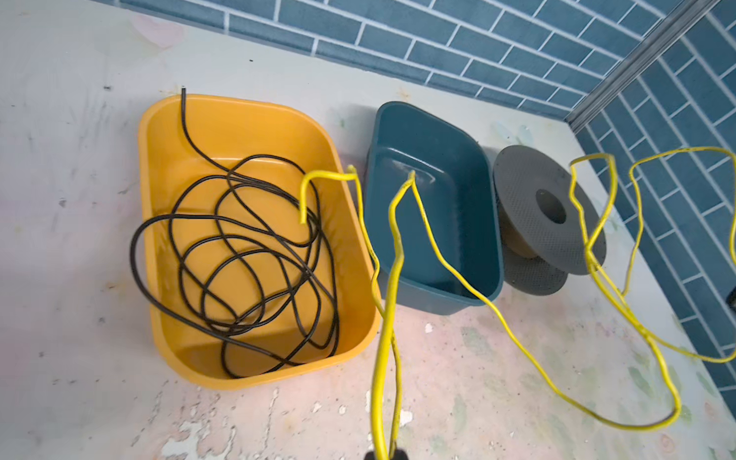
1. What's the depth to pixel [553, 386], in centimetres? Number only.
38.2
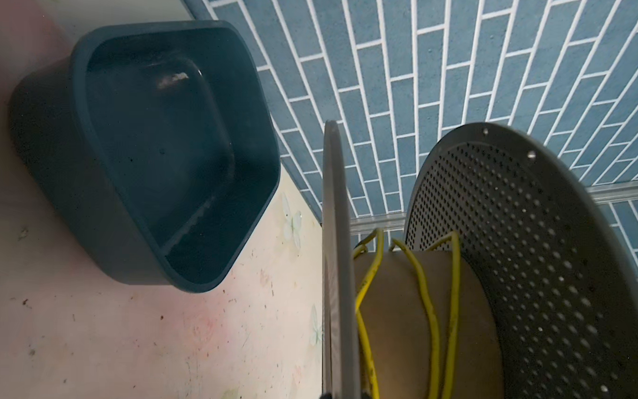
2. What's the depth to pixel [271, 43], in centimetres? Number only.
45.4
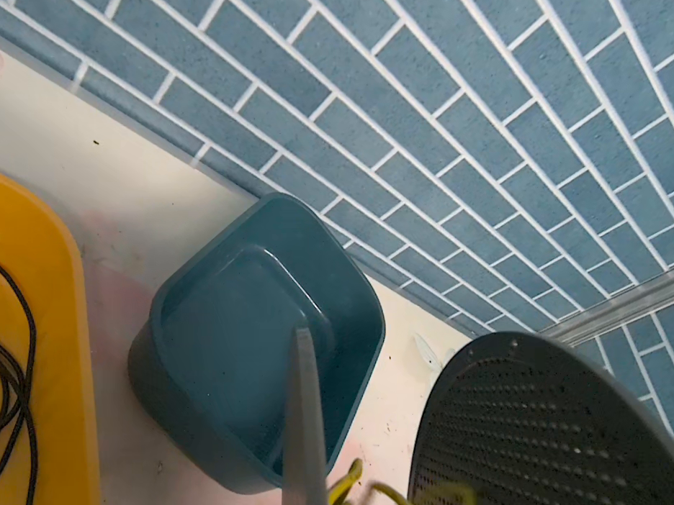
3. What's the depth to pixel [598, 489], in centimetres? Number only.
9.8
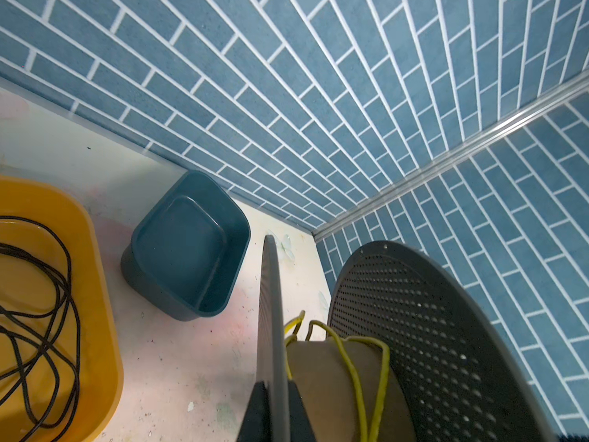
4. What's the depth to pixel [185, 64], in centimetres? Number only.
41.7
